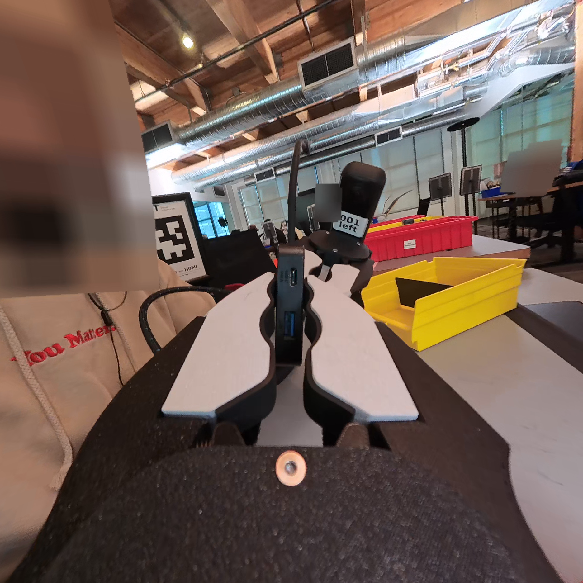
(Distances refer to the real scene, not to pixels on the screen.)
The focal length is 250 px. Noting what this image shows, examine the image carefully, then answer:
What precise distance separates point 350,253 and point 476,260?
1.560 ft

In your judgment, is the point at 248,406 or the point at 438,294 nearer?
the point at 248,406

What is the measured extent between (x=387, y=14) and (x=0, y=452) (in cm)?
506.2

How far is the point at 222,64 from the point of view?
358.5 cm

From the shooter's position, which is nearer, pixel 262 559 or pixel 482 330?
pixel 262 559

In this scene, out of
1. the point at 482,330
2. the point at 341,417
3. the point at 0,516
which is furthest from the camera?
the point at 482,330

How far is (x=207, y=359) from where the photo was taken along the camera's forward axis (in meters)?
0.077

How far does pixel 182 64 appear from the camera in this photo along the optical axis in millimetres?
3432

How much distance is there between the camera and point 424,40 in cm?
281.9

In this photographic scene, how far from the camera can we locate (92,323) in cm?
33.0

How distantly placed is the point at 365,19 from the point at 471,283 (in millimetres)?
3980

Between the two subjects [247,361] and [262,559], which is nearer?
[262,559]

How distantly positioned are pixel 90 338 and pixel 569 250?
154.10 inches

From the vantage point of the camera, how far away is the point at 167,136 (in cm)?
378.4

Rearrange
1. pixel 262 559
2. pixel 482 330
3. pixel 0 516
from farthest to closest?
pixel 482 330, pixel 0 516, pixel 262 559

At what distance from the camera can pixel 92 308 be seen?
33.4 centimetres

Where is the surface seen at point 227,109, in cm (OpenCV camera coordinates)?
(-90.8, -258.0, 358.1)

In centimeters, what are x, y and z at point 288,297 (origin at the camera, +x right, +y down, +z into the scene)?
(-0.1, 0.3, 11.7)

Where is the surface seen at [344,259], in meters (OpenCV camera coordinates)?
(0.058, -0.034, 0.272)

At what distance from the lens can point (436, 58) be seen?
3316 millimetres

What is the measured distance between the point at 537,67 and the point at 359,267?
6.320 m

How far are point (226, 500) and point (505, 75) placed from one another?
255.09 inches

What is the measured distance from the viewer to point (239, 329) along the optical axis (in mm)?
90
